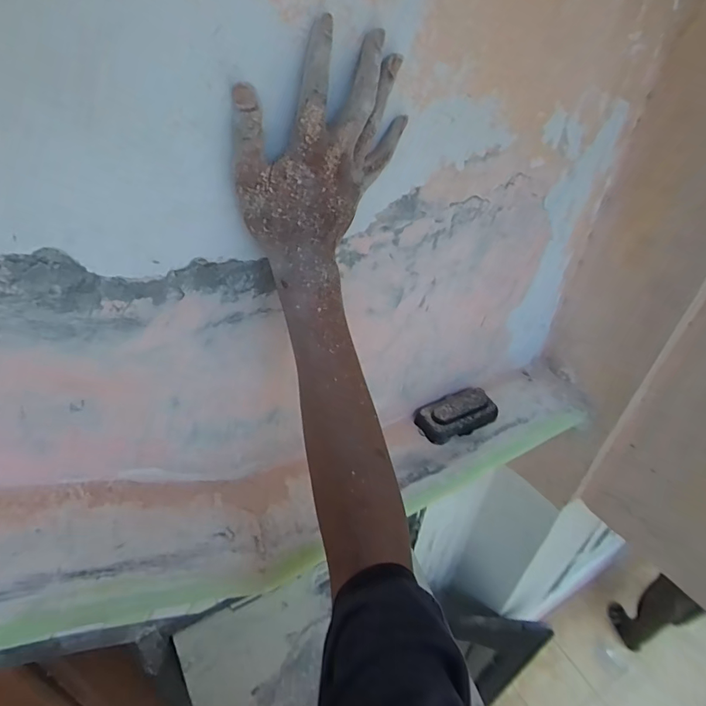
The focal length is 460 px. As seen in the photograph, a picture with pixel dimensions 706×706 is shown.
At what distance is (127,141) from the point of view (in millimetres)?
266

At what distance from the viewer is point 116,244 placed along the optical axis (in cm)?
29.4

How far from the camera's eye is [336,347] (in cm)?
33.5

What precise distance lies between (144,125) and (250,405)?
25.2 cm

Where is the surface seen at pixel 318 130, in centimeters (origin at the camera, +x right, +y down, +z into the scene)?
(-2.2, -14.2, 29.2)

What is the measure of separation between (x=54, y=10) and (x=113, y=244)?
0.120m

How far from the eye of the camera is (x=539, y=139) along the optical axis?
42.8 cm

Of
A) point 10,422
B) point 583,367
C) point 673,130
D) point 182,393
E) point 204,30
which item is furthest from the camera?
point 583,367

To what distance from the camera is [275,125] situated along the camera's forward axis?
0.299 metres

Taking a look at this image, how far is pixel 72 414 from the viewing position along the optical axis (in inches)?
13.62

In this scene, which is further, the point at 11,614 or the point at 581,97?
the point at 581,97

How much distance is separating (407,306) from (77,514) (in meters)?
0.344

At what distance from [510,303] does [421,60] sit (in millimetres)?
308

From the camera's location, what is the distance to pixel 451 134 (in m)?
0.375

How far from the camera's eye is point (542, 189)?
468 millimetres

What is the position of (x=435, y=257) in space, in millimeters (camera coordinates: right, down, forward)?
(81, -93, 450)

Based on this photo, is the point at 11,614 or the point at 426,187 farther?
the point at 426,187

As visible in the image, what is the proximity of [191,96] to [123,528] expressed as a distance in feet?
1.067

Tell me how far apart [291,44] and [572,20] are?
9.62 inches

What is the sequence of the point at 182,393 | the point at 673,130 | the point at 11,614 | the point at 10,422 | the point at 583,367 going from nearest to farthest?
the point at 11,614
the point at 10,422
the point at 182,393
the point at 673,130
the point at 583,367

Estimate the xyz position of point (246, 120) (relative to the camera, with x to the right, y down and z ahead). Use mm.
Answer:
(-65, -141, 277)

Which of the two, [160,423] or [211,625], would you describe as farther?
[211,625]

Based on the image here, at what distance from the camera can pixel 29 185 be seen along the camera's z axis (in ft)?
0.829
